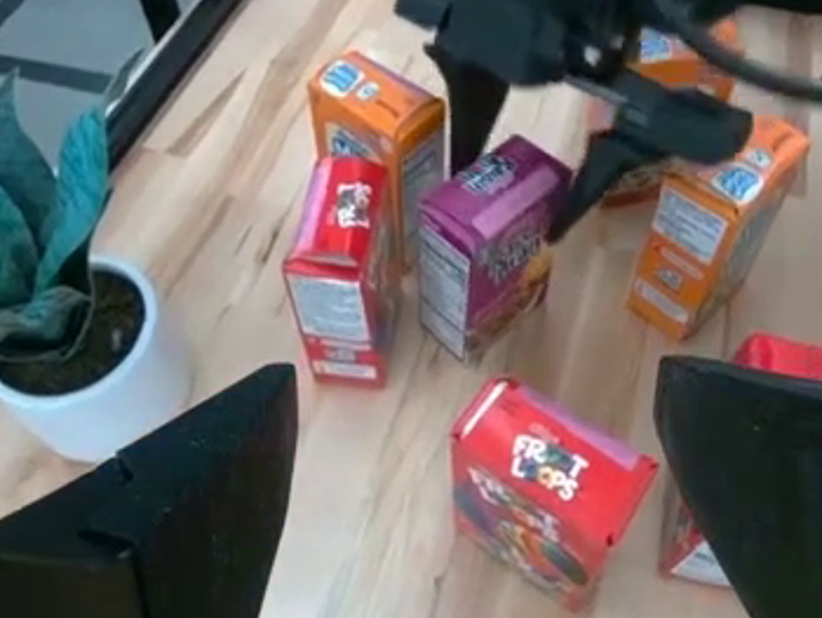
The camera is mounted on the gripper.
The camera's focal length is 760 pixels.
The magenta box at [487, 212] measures 0.062 metres across.
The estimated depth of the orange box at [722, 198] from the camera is 0.374 metres.
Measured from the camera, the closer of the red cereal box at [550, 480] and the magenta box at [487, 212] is the red cereal box.
